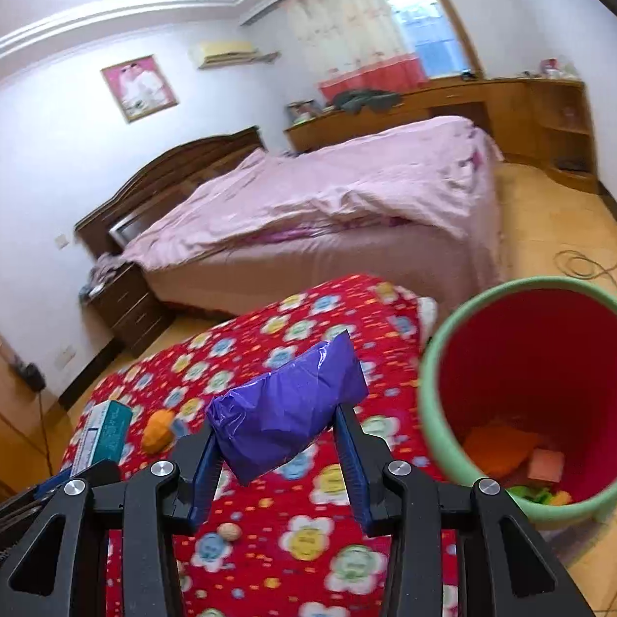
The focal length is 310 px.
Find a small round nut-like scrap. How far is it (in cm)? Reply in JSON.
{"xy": [229, 531], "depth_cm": 21.1}
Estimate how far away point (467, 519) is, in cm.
5.8
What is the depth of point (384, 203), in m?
0.697
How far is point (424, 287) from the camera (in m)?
0.739
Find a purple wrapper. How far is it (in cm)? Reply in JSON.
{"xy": [267, 420], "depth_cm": 9.9}
